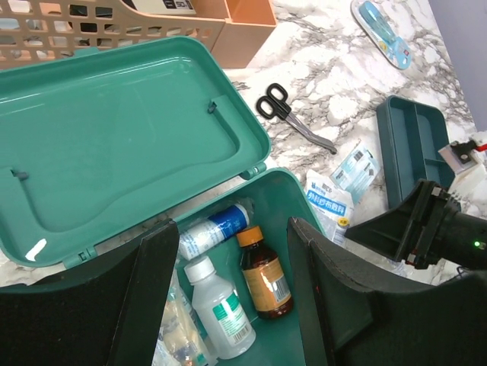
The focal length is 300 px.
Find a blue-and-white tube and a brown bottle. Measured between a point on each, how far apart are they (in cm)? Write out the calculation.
Blue-and-white tube: pixel (213, 229), depth ≈ 32.2 cm
Brown bottle: pixel (262, 271), depth ≈ 32.2 cm
Gap across the image ≈ 7.0 cm
Depth gap = 32.2 - 32.2 = 0.0 cm
Distance = √(gap across the image² + depth gap²) = √(7.0² + 0.0²) = 7.0 cm
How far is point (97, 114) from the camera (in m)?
0.257
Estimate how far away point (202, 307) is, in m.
0.294
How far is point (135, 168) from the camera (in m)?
0.250
